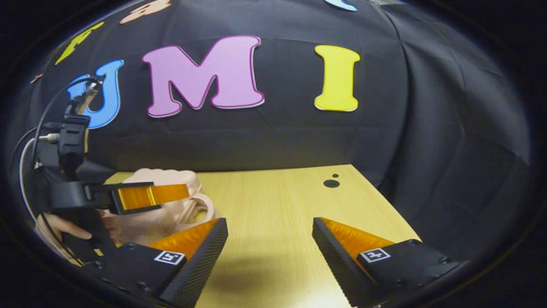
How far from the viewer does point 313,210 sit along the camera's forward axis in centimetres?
42.4

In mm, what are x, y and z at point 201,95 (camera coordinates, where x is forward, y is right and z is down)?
(416, -201, -194)

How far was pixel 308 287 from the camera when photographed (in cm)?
20.0

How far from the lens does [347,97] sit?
478 millimetres

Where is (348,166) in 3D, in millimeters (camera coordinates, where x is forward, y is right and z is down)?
(636, 308, 54)

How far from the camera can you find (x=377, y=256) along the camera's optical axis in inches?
2.29

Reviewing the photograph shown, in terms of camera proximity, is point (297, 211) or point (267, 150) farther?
point (267, 150)

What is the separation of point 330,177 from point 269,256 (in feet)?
1.26

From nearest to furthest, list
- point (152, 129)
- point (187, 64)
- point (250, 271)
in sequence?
point (250, 271) < point (187, 64) < point (152, 129)

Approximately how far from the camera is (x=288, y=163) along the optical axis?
2.002 ft

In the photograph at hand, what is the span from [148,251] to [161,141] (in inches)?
21.22

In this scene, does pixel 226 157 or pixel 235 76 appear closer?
pixel 235 76

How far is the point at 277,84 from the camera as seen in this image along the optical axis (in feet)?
1.43

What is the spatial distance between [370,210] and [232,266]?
1.310 feet

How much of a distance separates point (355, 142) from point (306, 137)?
20.9 centimetres

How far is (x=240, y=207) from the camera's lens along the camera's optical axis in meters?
0.44

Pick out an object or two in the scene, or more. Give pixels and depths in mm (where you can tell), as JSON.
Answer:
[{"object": "suitcase", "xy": [159, 222]}, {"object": "table", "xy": [270, 192], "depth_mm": 505}]

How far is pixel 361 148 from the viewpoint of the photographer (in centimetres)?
60.5
